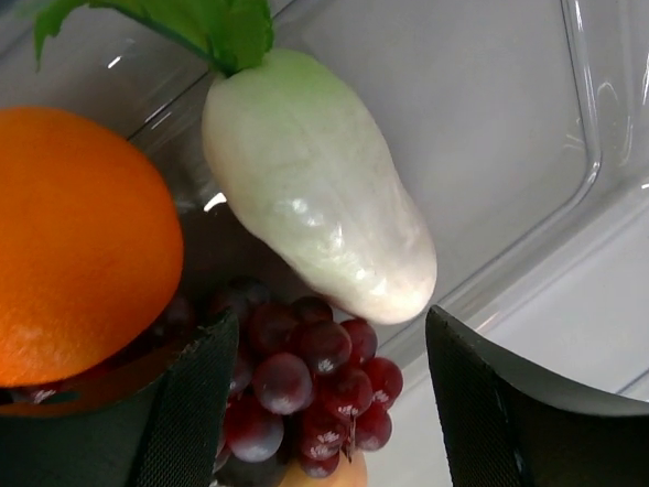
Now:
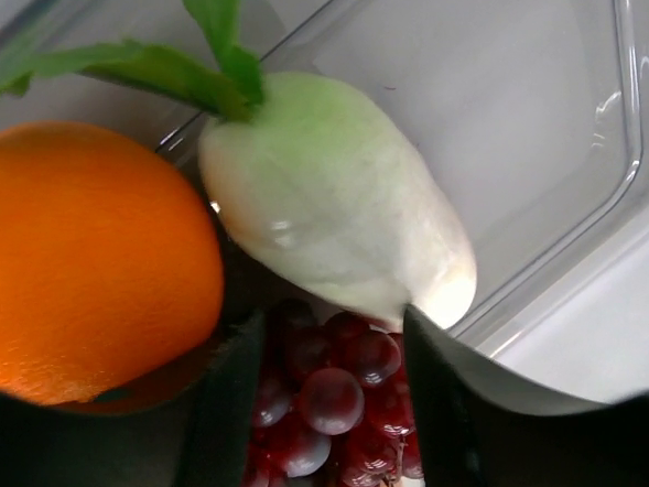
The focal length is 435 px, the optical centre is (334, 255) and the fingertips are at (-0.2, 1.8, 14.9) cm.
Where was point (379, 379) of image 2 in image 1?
[331, 366]
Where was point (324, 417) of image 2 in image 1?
[277, 400]
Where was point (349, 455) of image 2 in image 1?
[305, 429]
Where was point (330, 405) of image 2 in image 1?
[282, 389]
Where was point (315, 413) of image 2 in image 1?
[269, 396]
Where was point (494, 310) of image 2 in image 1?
[471, 292]
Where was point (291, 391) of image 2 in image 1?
[253, 364]
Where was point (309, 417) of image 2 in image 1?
[262, 399]
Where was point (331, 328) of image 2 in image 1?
[296, 309]
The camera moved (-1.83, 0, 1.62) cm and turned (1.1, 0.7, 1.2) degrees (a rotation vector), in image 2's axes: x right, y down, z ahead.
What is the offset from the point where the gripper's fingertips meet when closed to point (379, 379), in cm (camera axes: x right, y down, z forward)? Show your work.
Same point in image 1: (331, 366)
Lens distortion: small
Corrected for the turn = (331, 366) rotated by (-1.1, -0.7, -1.2) degrees = (328, 375)
Disparity in x = 328 - 379 = -51 px
Pixels from centre = 328 - 334 = -6 px
Depth = (focal length × move right - pixels from centre × move ahead) / disparity = (435 × (-1.83) - (-6) × 1.62) / (-51) = (-796.05 - (-9.72)) / (-51) = -786.33 / (-51) = 15.4 cm
Right of the camera = (x - centre x) × depth / focal length = (379 - 334) × 15.4 / 435 = 1.6 cm
Down from the camera = (y - centre y) × depth / focal length = (379 - 255) × 15.4 / 435 = 4.4 cm
From the fingertips = (right, down, depth) - fingertips = (1.6, 4.4, 15.4) - (-0.2, 1.8, 14.9) = (1.8, 2.6, 0.5) cm
Between the fingers? no
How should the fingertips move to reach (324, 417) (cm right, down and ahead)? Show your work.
Same point in image 1: (277, 400)
Lens distortion: small
Corrected for the turn = (277, 400) rotated by (-1.1, -0.7, -1.2) degrees = (274, 411)
Disparity in x = 274 - 324 = -50 px
Pixels from centre = 274 - 334 = -60 px
Depth = (focal length × move right - pixels from centre × move ahead) / disparity = (435 × (-1.83) - (-60) × 1.62) / (-50) = (-796.05 - (-97.2)) / (-50) = -698.85 / (-50) = 14.0 cm
Right of the camera = (x - centre x) × depth / focal length = (324 - 334) × 14.0 / 435 = -0.3 cm
Down from the camera = (y - centre y) × depth / focal length = (417 - 255) × 14.0 / 435 = 5.2 cm
From the fingertips = (right, down, depth) - fingertips = (-0.3, 5.2, 14.0) - (-0.2, 1.8, 14.9) = (-0.1, 3.4, -0.9) cm
Between the fingers? maybe
